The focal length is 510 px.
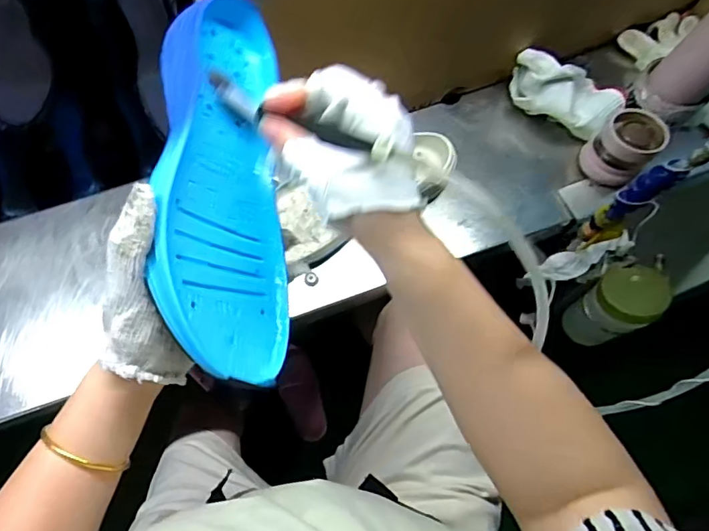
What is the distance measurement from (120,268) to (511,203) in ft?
1.761

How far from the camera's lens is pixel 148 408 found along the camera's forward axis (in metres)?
0.334

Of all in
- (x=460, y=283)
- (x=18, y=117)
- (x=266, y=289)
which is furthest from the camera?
(x=18, y=117)

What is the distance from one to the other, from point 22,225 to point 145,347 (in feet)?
1.327

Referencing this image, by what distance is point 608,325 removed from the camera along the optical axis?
29.94 inches

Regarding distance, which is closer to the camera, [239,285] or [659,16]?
[239,285]

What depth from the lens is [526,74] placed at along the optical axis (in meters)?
0.702

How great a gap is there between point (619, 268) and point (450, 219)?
229 millimetres

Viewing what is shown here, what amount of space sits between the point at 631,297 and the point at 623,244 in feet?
0.231

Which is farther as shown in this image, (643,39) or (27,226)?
(643,39)

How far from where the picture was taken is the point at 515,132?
767 millimetres

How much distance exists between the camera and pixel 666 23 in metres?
0.831

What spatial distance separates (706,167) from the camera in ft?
2.635

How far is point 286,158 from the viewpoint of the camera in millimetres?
316

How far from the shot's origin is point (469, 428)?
1.135ft

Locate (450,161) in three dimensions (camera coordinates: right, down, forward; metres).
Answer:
(0.105, -0.120, 0.644)

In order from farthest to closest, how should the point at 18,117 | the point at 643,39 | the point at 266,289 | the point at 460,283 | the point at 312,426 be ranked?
the point at 312,426
the point at 643,39
the point at 18,117
the point at 266,289
the point at 460,283

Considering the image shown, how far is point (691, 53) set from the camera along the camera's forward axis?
0.672m

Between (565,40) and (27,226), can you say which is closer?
(27,226)

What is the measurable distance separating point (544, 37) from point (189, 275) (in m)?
0.634

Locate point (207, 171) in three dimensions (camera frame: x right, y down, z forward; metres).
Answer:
(-0.100, -0.062, 0.336)

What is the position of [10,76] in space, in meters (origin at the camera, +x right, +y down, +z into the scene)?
(-0.425, -0.235, 0.585)

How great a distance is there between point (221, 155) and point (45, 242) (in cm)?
35.5
